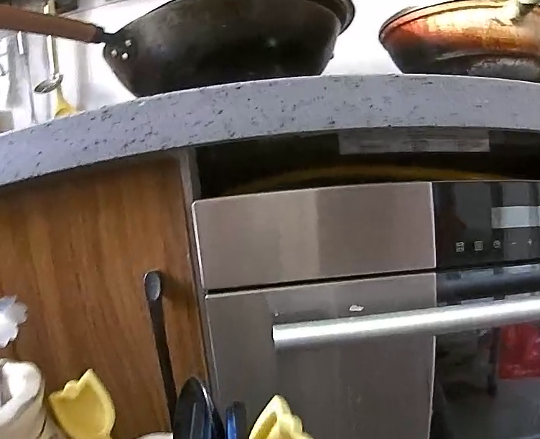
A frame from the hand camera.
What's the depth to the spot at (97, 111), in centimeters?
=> I'd say 31.4 centimeters.
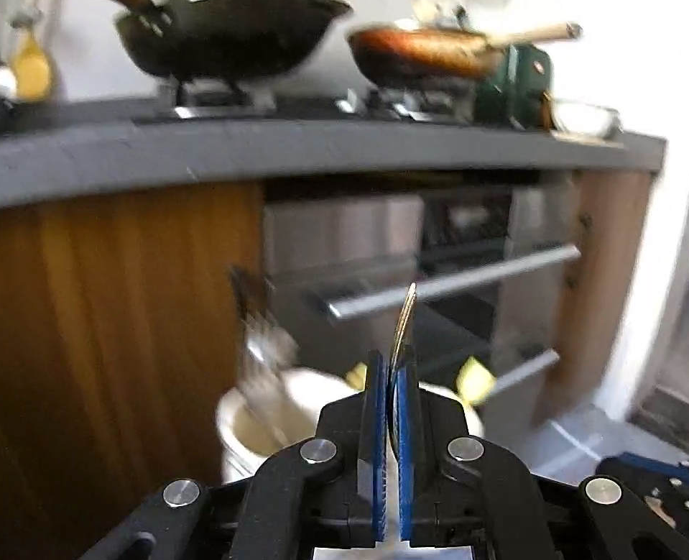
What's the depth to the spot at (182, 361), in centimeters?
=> I'd say 43.4 centimeters.
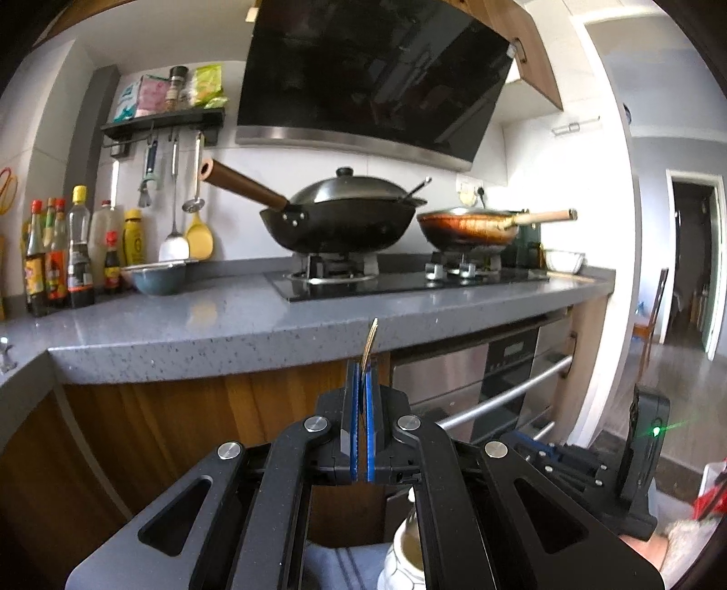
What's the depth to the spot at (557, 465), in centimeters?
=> I'd say 15.5 centimeters.
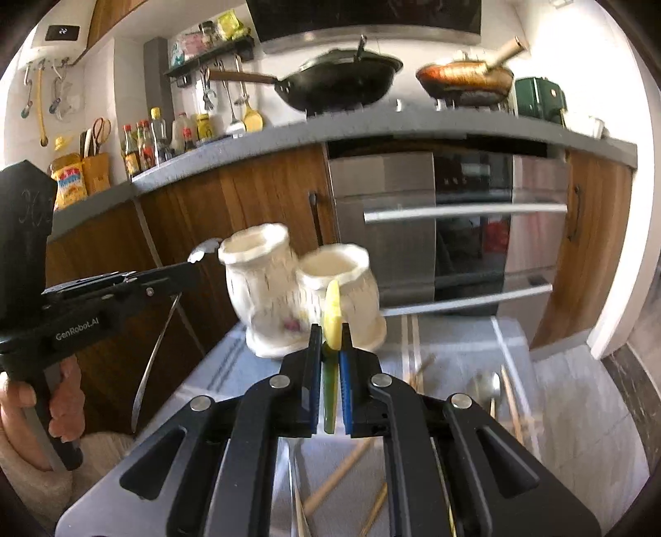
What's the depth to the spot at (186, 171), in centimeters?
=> I'd say 42.9 centimeters.
